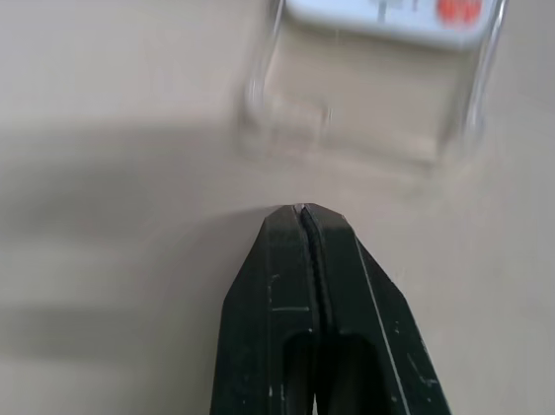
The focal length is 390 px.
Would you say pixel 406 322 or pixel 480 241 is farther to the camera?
pixel 480 241

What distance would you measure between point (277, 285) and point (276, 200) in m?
0.037

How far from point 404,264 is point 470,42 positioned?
0.060m

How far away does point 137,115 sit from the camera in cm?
10.7

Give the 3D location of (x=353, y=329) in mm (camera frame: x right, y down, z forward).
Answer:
(11, 18, 58)

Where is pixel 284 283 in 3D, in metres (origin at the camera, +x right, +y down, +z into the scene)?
(0.001, 0.013, 0.064)

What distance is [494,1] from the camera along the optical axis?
0.101 metres

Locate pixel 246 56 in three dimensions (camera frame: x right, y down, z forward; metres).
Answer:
(-0.009, -0.042, 0.107)

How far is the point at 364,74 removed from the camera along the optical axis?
103 mm

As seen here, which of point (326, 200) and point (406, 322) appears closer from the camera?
point (406, 322)

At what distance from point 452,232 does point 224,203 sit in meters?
0.057

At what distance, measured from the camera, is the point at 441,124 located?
10.0cm

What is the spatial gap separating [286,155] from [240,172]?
0.013 meters

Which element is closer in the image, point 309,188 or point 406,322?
point 406,322

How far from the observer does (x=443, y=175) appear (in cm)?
9.8

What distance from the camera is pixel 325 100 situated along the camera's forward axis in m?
0.103

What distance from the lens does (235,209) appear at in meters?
0.099

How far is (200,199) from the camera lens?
10.1 centimetres

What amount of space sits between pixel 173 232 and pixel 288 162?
0.113 feet

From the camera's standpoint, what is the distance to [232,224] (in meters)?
0.097

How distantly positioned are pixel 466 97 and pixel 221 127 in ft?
0.209
